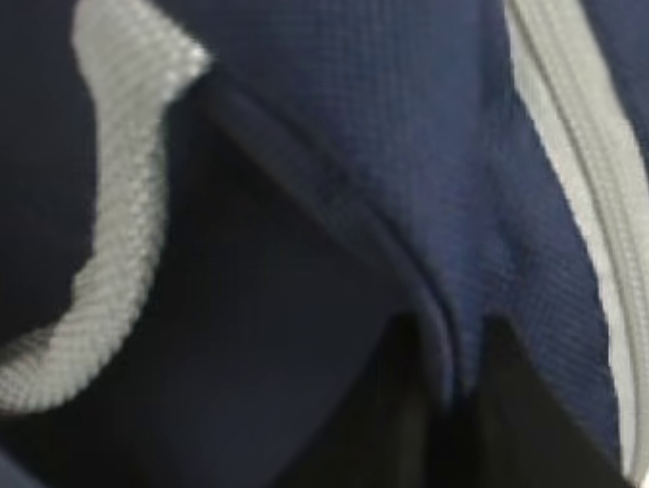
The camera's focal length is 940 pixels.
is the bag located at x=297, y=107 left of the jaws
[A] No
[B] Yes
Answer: B
